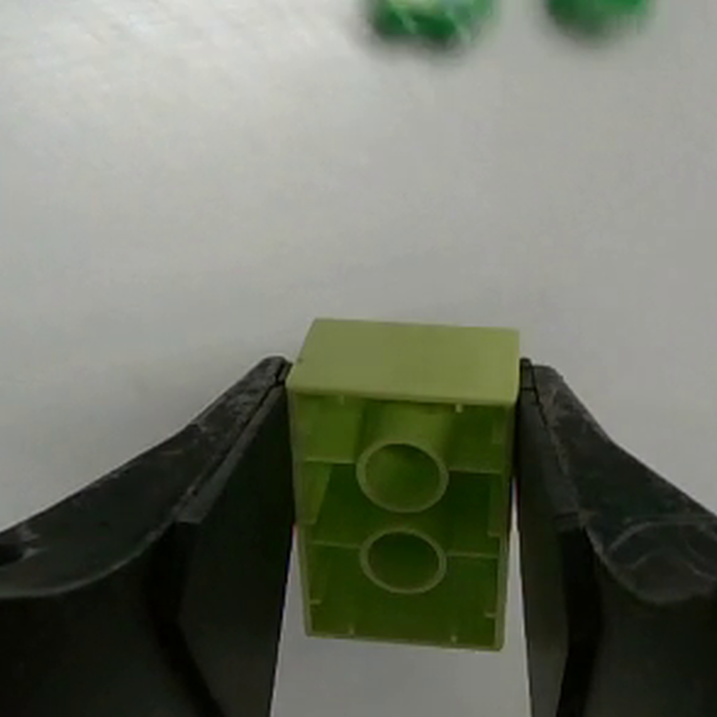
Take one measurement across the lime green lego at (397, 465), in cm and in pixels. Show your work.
Real size ≈ 5.0 cm
Endpoints: (386, 640), (406, 326)
Size in the image = √((406 − 386)² + (640 − 326)²) = 315 px
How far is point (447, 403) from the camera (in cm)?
12.9
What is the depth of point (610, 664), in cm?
6.6
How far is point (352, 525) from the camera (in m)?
0.140
